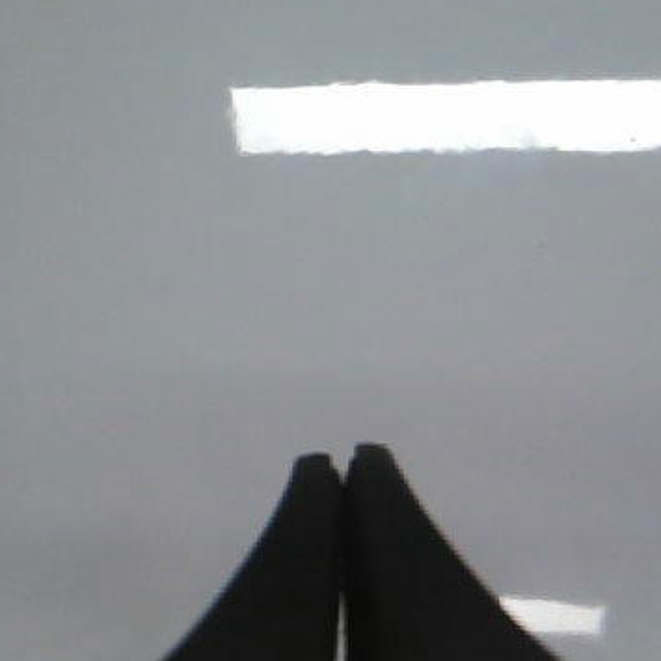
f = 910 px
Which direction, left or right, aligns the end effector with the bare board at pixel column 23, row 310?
left
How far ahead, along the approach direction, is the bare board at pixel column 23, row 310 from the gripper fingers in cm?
24.4 cm
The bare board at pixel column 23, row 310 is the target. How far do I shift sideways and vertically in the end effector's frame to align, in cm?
12.8 cm to the left, then 7.4 cm down
